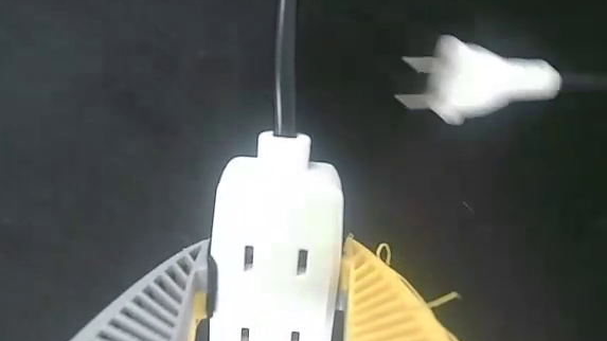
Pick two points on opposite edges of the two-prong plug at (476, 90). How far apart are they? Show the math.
Actual span ≈ 2.3 cm
Opposite edges: (469, 118), (487, 50)
Span in pixels = sqrt((487 - 469)^2 + (118 - 50)^2) = 70 px
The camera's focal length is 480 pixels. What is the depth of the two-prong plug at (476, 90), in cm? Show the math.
Distance from the camera = focal length * actual span / span in pixels = 480 * 2.3 / 70 = 15.8 cm
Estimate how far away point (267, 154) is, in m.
0.122
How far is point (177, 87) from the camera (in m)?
0.159
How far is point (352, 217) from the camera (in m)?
0.189
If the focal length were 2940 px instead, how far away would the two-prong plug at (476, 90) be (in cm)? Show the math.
Distance from the camera = focal length * actual span / span in pixels = 2940 * 2.3 / 70 = 96.6 cm
